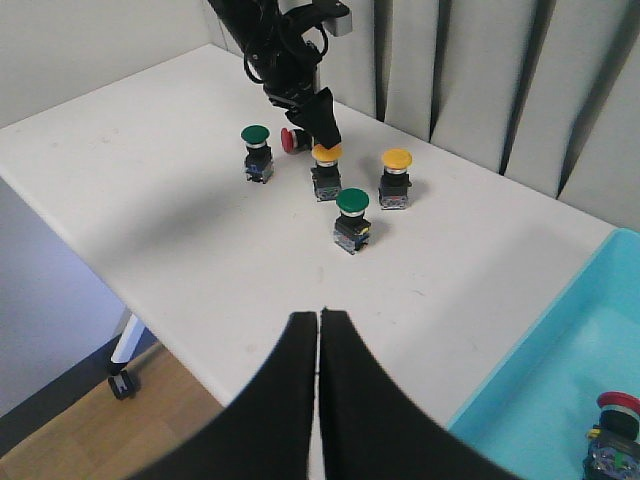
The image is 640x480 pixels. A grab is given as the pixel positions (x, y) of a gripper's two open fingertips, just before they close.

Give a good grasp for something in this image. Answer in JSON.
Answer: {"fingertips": [[236, 153], [278, 148]]}

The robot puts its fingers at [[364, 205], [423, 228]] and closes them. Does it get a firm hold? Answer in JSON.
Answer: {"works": false, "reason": "finger_hits_object"}

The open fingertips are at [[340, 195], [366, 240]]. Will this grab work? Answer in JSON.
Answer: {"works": true}

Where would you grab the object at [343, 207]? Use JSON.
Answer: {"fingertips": [[328, 216], [376, 218]]}

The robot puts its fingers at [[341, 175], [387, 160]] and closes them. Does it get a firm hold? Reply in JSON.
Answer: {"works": false, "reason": "slips"}

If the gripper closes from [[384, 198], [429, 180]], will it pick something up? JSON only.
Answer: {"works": false, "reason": "slips"}

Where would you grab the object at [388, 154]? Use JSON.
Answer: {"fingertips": [[373, 173], [418, 178]]}

